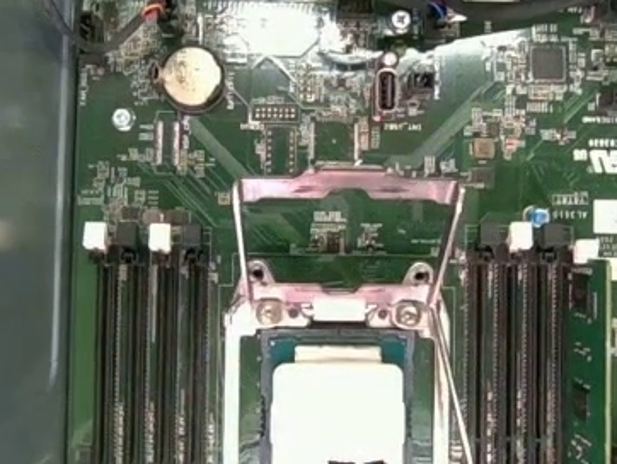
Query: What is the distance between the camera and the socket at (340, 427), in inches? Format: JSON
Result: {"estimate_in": 8.7}
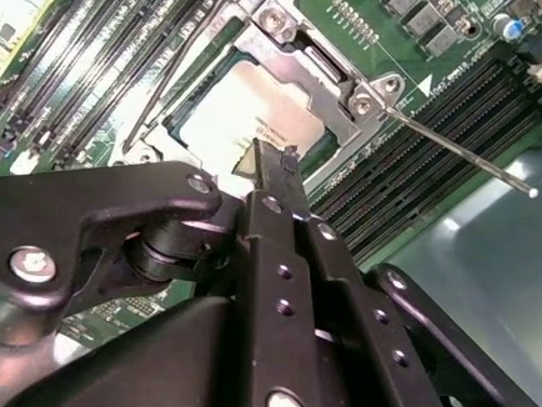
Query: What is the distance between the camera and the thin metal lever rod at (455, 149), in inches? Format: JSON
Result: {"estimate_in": 6.0}
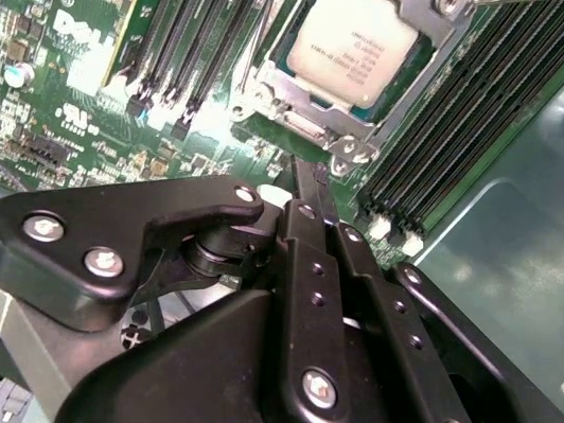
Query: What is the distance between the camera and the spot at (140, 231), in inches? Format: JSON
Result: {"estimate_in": 3.2}
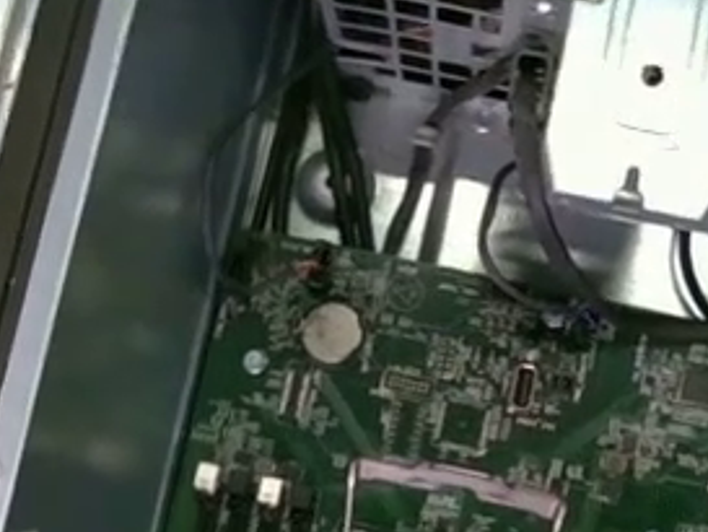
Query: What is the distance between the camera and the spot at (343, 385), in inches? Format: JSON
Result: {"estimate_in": 13.5}
